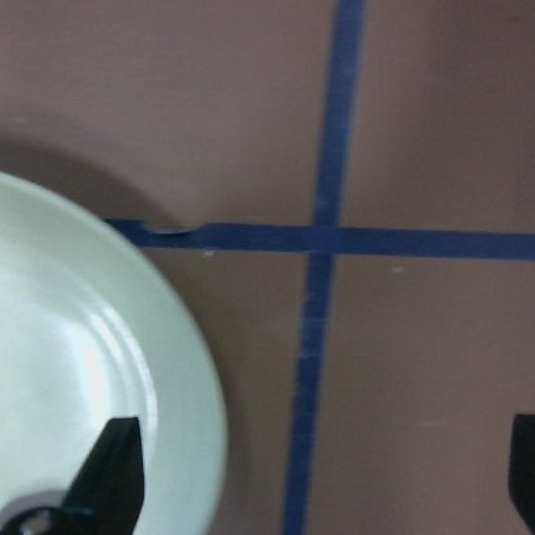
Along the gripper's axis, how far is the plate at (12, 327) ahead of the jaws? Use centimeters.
About 6.2 cm, forward only.
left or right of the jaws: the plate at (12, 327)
Left!
